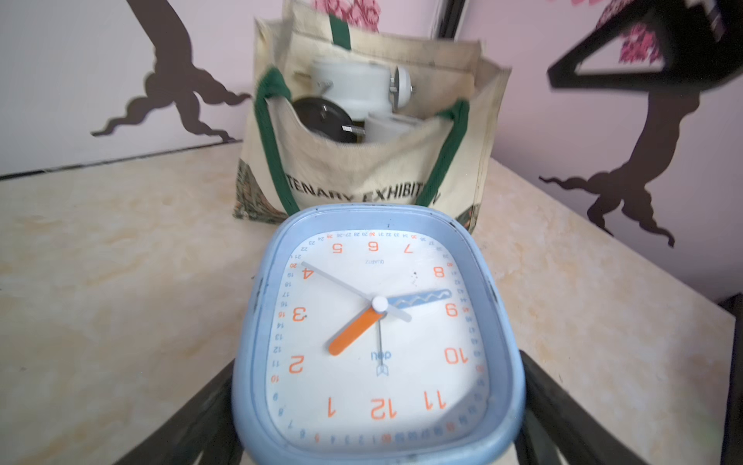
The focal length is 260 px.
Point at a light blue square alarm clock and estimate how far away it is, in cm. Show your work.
Pixel: (380, 370)
Edge pixels: (242, 334), (512, 334)
Apparent size = 512 - 242 = 270 px
Actual size ≈ 9.0 cm
Distance = focal length × actual size / apparent size = 260 × 9.0 / 270 = 8.7 cm
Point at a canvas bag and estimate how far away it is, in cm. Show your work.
Pixel: (298, 170)
Edge pixels: (253, 108), (494, 137)
Apparent size = √((494 - 253)² + (137 - 108)²) = 243 px
Actual size ≈ 22.5 cm
Distance = focal length × actual size / apparent size = 260 × 22.5 / 243 = 24.1 cm
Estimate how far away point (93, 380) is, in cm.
21.4
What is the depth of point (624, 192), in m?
0.53
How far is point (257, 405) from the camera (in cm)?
7.2
